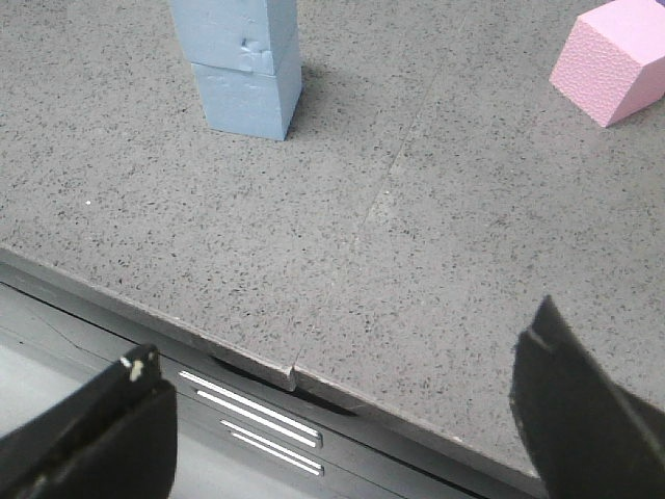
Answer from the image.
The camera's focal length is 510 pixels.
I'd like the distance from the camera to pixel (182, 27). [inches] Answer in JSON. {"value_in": 12.3}
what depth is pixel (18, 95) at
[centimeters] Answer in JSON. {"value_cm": 40.5}
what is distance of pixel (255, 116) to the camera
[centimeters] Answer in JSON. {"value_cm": 36.4}
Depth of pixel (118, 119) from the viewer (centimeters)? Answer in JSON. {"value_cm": 39.2}
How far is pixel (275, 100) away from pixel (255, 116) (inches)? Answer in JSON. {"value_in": 1.0}
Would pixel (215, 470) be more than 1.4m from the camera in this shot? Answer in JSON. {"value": false}
